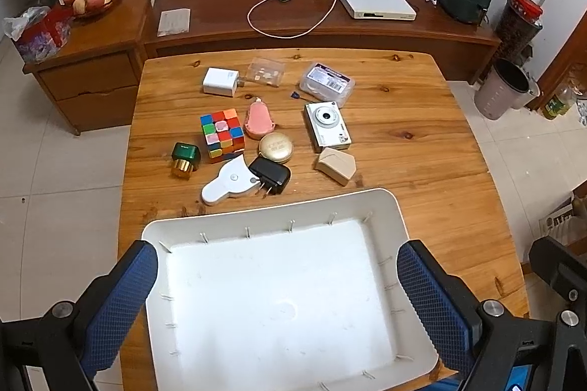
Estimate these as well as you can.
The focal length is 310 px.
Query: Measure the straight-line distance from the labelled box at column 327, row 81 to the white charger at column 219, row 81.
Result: 18.9 cm
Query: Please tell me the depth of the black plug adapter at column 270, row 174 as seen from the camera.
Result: 44.3 cm
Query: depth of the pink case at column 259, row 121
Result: 50.0 cm
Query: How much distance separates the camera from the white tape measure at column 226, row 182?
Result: 43.9 cm
